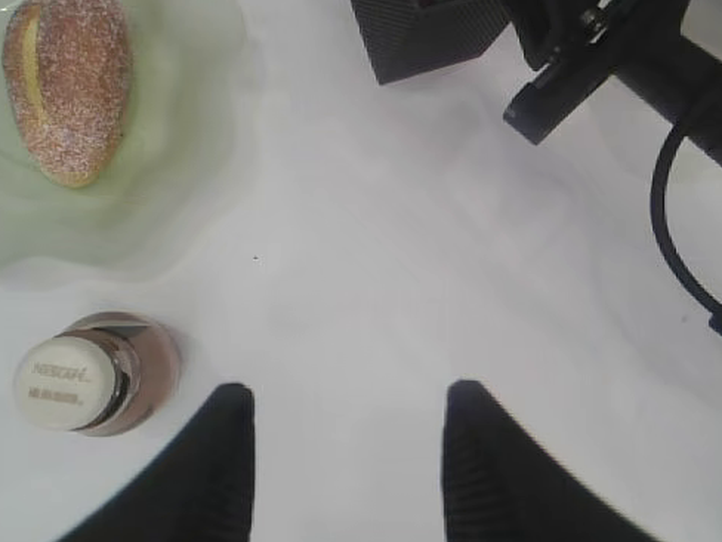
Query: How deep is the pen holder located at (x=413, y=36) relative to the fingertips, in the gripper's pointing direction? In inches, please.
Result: 11.6 in from the fingertips.
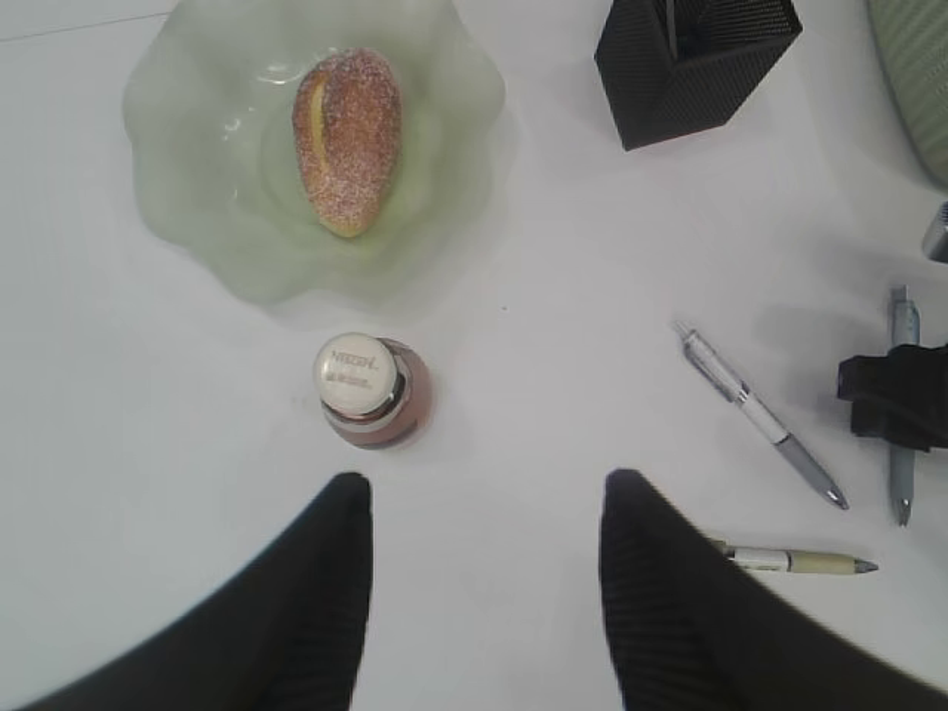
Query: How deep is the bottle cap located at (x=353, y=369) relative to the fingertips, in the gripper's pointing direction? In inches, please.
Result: 6.3 in from the fingertips.
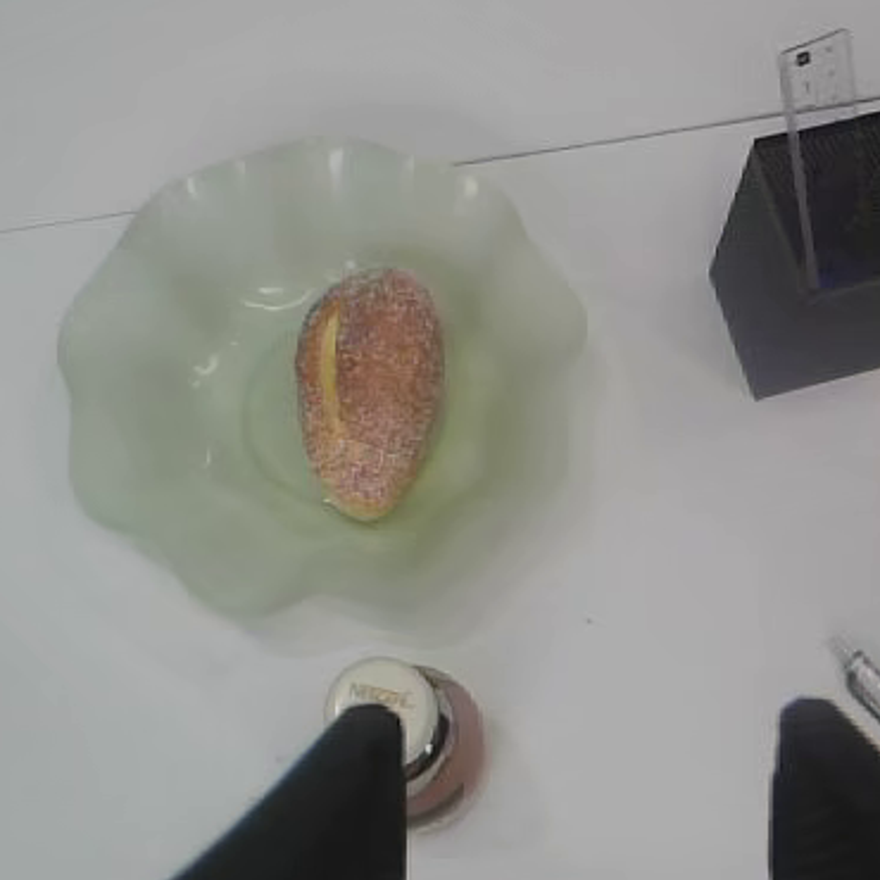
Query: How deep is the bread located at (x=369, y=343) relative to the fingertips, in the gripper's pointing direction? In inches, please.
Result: 14.6 in from the fingertips.
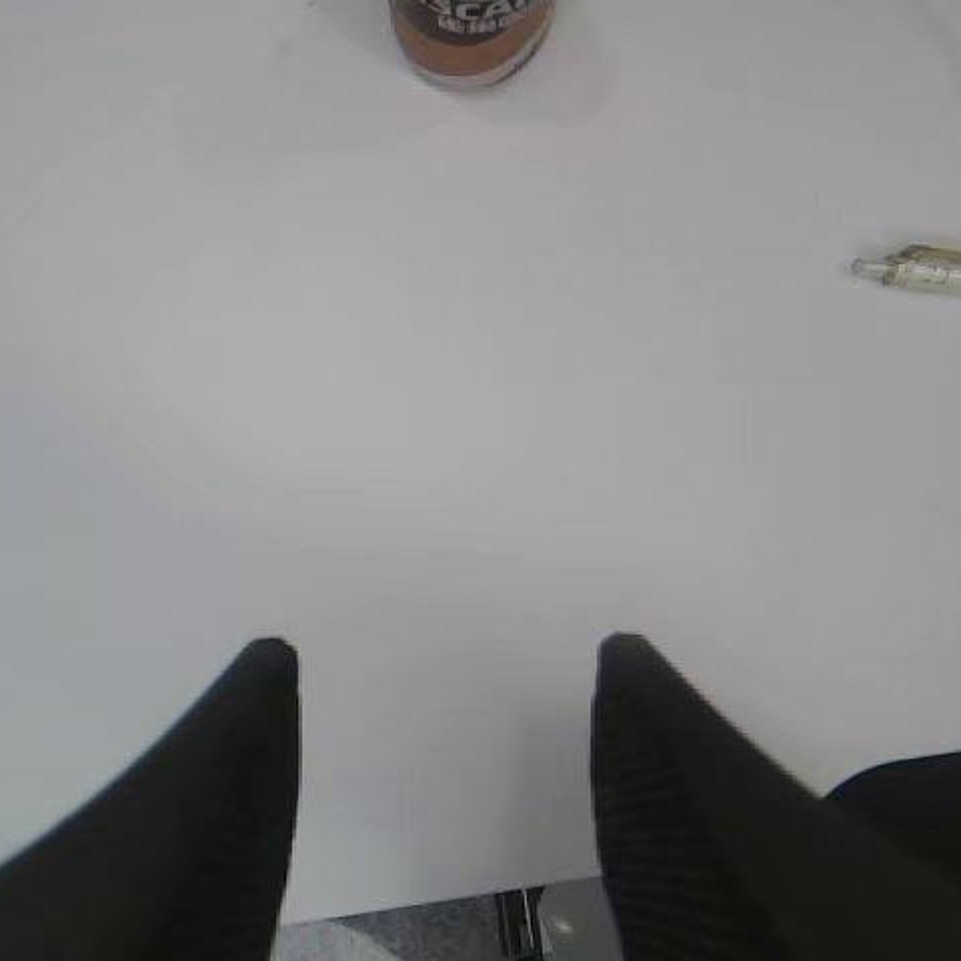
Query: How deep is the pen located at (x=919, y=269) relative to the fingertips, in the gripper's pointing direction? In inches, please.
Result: 9.7 in from the fingertips.
